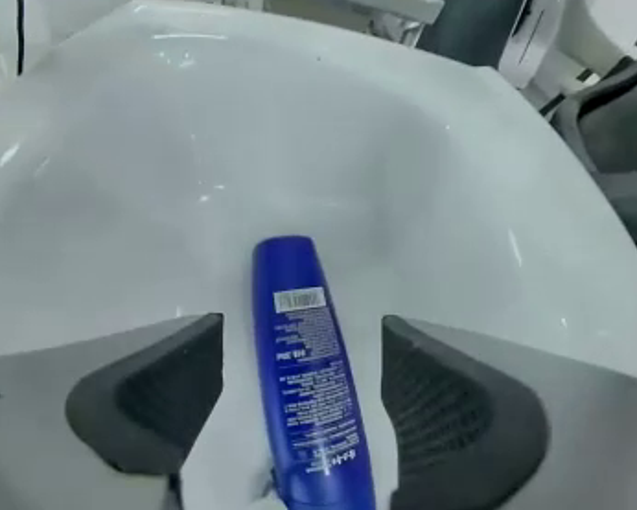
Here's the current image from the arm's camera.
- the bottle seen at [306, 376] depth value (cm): 15.1
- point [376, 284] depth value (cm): 22.1
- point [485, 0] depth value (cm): 62.4
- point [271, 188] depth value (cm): 22.6
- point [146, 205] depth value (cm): 19.3
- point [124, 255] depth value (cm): 18.1
